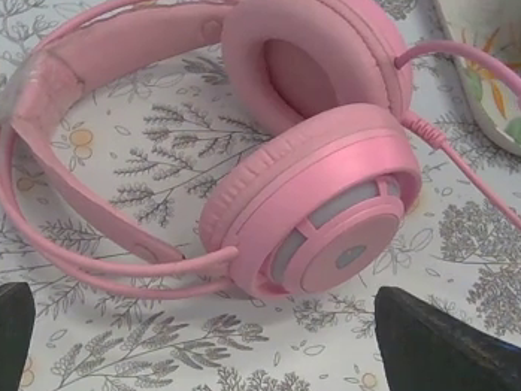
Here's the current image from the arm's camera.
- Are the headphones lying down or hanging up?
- Lying down
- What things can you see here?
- I can see pink headphones with a cable, a plant-patterned surface, part of a decorated tray or dish, and two dark gripper fingers.
- The point seen at (518, 88) within 11 cm of the fingers' ends?
- Nope
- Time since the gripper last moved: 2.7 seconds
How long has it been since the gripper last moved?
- It has been 2.7 seconds since the gripper last moved.
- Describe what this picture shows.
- Pink over-ear headphones with a pink cable lie on a white surface with a plant pattern, with part of a decorated tray or dish at the top right and dark gripper fingers at the bottom corners.
